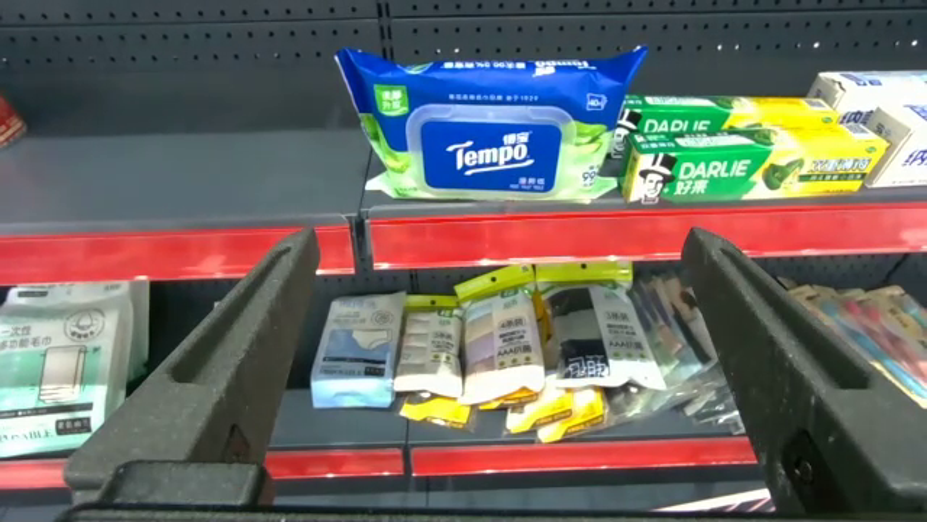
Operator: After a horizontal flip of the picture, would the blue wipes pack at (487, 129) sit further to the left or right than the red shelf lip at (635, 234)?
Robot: Right.
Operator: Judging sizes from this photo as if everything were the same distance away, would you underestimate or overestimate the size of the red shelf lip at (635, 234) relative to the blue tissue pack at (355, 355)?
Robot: Overestimate.
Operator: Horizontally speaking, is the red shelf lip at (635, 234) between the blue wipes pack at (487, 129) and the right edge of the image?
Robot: Yes.
